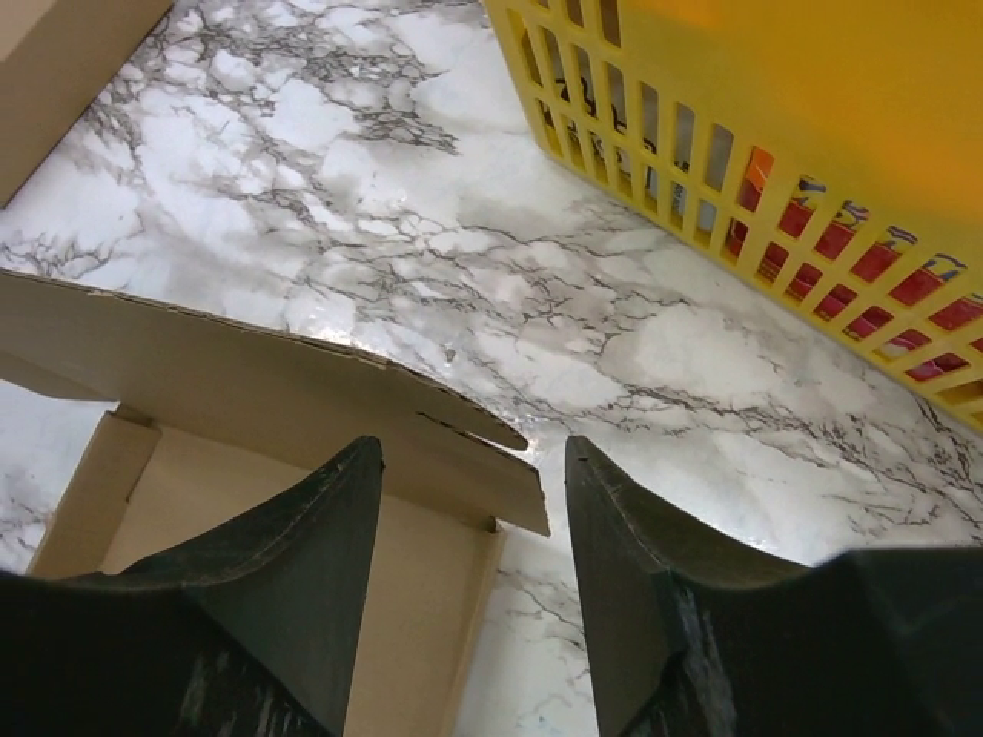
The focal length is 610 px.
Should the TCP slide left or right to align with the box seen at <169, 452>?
left
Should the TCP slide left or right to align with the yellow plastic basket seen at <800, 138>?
right
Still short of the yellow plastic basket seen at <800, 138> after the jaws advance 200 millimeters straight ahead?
No.
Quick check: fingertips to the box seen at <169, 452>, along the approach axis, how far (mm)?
90
